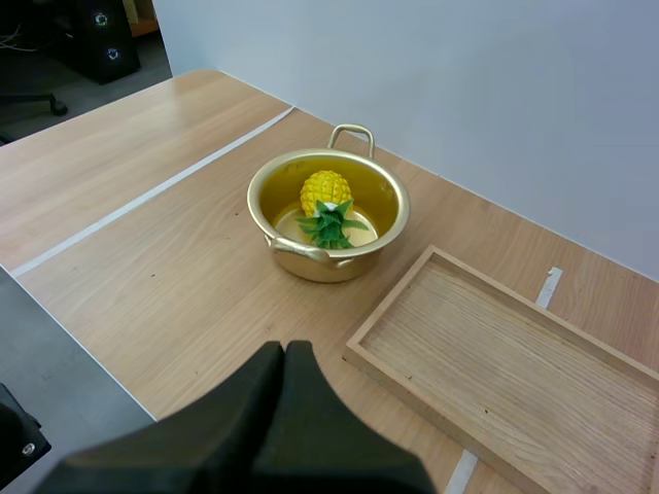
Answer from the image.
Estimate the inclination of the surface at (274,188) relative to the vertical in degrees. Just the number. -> 12
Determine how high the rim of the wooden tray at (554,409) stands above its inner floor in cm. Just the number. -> 1.5
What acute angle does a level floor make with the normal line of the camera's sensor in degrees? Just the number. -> 48
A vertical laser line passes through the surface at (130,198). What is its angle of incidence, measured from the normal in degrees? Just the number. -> 0
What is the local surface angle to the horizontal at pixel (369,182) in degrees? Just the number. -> 79
